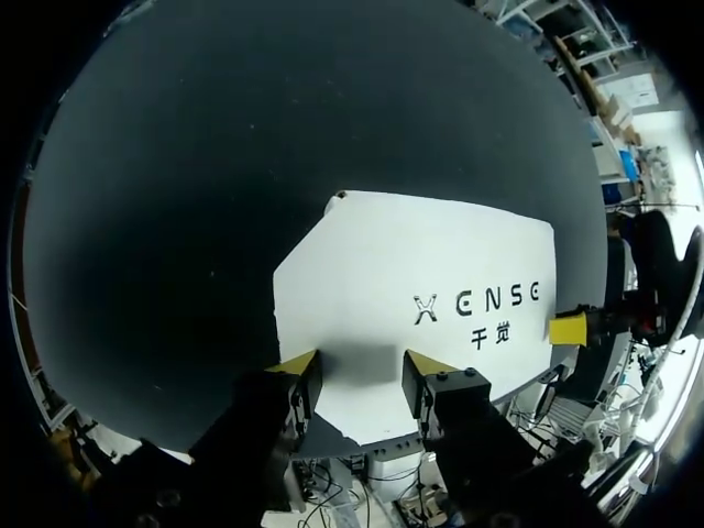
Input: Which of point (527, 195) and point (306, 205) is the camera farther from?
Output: point (527, 195)
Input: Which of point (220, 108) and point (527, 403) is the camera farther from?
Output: point (527, 403)
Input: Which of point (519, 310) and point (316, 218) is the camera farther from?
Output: point (519, 310)
